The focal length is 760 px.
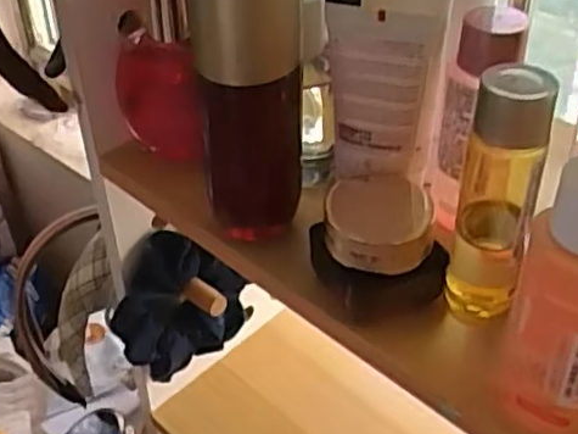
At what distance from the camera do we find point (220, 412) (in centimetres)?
56.8

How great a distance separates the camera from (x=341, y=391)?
60.1cm

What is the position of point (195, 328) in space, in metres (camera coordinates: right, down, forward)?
(-0.063, 0.074, 0.514)

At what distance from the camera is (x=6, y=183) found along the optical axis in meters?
1.036

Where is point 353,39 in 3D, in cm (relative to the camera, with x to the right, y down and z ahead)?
(2.7, -7.4, 31.6)

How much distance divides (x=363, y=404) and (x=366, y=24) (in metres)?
0.356

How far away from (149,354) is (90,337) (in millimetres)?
226

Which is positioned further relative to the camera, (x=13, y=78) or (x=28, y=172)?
(x=28, y=172)

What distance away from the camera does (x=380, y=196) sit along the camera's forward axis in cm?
34.4

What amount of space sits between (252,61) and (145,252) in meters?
0.211

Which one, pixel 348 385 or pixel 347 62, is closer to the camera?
pixel 347 62

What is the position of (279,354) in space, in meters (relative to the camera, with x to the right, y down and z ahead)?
(-0.009, 0.109, 0.624)

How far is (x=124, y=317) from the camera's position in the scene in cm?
46.4

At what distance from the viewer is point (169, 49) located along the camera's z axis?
0.375m

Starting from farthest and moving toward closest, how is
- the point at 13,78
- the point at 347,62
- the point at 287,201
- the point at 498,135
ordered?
the point at 13,78
the point at 287,201
the point at 347,62
the point at 498,135

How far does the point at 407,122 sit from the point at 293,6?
0.245 feet

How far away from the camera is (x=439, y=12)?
1.016 feet

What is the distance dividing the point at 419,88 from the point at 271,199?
89mm

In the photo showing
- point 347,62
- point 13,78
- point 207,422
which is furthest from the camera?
point 207,422

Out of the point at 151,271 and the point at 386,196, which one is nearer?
the point at 386,196

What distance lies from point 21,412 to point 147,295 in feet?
0.876

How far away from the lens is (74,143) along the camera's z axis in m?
1.008

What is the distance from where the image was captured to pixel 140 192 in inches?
15.84
